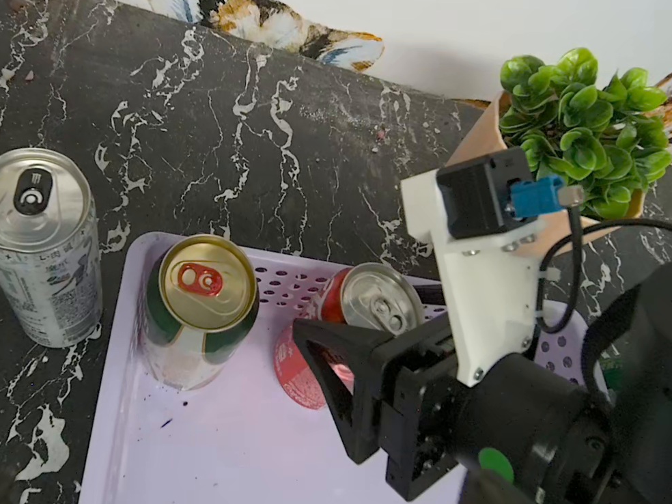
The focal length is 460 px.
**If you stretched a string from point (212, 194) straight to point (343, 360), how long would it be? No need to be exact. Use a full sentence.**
The segment joining point (212, 194) and point (343, 360) has a length of 215 mm.

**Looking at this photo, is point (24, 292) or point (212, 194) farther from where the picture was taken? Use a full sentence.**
Measured from the camera, the farther of point (24, 292) and point (212, 194) is point (212, 194).

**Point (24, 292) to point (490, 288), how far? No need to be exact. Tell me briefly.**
The distance from point (24, 292) to point (490, 288) is 227 mm.

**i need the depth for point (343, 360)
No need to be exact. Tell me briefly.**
The camera is separated from point (343, 360) by 250 mm.

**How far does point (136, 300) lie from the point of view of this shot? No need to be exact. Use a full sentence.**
The distance from the camera to point (136, 300) comes out to 252 mm.

